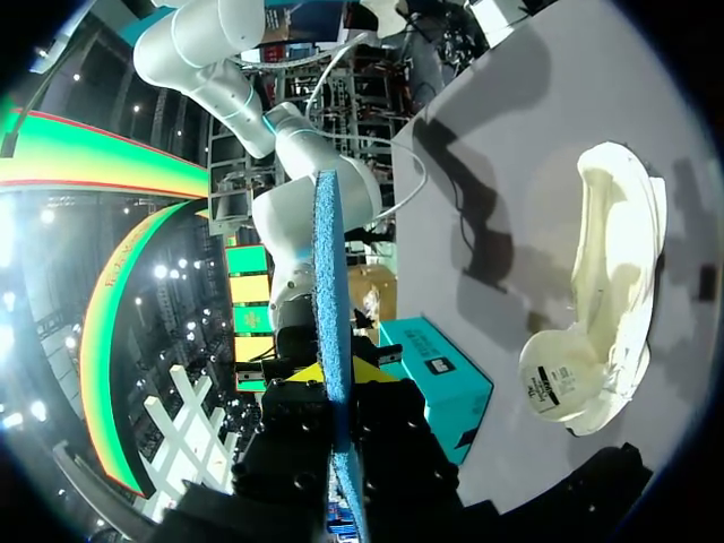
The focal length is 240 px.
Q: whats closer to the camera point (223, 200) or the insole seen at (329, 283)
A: insole seen at (329, 283)
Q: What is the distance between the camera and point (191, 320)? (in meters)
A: 5.376
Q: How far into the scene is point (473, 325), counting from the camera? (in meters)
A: 0.444
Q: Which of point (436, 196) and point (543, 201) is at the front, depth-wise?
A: point (543, 201)
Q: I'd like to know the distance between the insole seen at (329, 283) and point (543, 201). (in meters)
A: 0.329
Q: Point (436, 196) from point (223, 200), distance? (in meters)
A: 2.046
